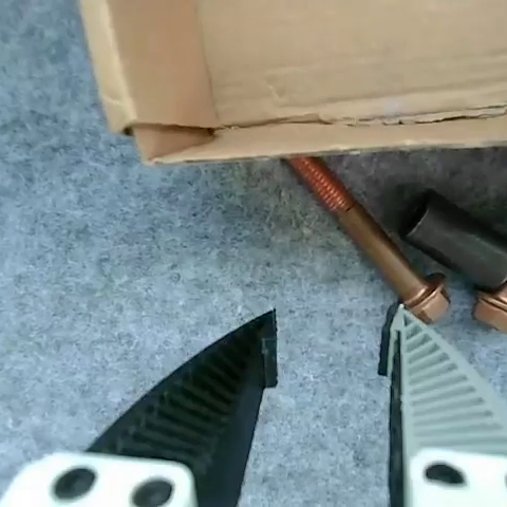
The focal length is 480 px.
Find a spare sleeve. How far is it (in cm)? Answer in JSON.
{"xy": [462, 241], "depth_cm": 14.1}
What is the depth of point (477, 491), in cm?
6.9
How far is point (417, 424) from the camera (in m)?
0.085
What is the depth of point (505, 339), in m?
0.164
